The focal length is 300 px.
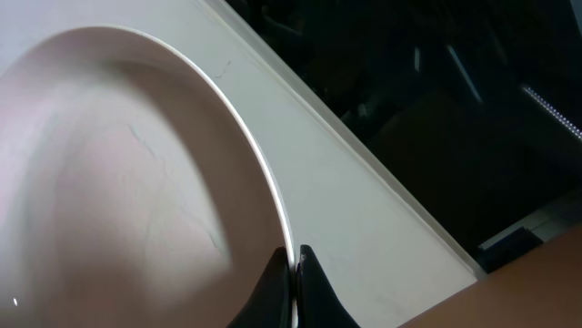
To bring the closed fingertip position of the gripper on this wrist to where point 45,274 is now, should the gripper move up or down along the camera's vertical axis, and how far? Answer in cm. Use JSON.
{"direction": "down", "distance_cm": 2.5}

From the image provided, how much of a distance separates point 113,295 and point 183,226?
0.184 ft

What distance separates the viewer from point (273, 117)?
0.508 meters

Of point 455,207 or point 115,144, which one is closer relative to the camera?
point 115,144

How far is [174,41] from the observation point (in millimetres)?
429

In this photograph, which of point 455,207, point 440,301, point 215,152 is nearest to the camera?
point 215,152

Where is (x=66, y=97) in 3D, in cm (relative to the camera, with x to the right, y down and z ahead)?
(-10.8, -3.2, 14.3)

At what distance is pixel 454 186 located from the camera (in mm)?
657

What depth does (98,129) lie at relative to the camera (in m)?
0.146

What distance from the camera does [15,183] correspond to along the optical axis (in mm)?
148

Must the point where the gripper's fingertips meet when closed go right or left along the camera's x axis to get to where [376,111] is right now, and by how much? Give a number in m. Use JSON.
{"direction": "right", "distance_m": 0.167}

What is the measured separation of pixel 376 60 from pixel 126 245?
483mm

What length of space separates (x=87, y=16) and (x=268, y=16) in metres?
0.253

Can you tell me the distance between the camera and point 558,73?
49.6cm

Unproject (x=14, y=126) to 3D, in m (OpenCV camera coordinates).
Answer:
(-0.132, -0.018, 0.141)

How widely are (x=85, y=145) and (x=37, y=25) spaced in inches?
15.36

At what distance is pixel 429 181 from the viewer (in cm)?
64.7

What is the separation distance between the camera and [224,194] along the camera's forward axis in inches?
5.50

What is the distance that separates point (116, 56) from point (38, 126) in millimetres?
55

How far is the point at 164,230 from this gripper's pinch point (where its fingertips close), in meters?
0.083

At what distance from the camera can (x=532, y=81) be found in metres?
0.517

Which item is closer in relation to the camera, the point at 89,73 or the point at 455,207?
the point at 89,73

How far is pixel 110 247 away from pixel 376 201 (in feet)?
1.833

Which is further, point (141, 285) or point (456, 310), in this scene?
point (456, 310)

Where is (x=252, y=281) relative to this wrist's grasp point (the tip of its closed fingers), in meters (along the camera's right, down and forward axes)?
(-0.016, 0.017, 0.035)

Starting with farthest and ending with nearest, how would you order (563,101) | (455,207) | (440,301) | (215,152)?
(440,301) → (455,207) → (563,101) → (215,152)

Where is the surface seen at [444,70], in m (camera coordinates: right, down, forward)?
(0.279, -0.165, 0.525)
